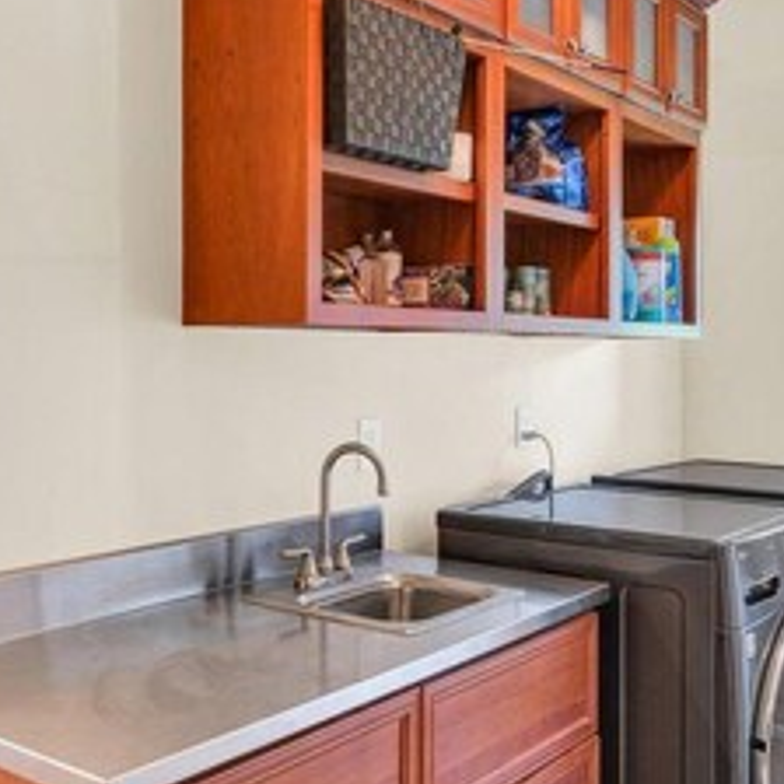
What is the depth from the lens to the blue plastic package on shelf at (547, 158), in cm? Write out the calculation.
Edge pixels: (555, 106), (556, 206)
Real span across the line of sight: about 22.4 cm
Span in the image = sqrt((556 - 555)^2 + (206 - 106)^2) = 100 px
Focal length: about 1110 px
Distance from the camera = focal length * real span / span in the image = 1110 * 22.4 / 100 = 248.6 cm
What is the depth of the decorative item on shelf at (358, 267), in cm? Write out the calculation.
Edge pixels: (321, 267), (404, 267)
Real span across the line of sight: about 15.4 cm
Span in the image = 404 - 321 = 83 px
Distance from the camera = focal length * real span / span in the image = 1110 * 15.4 / 83 = 206.0 cm
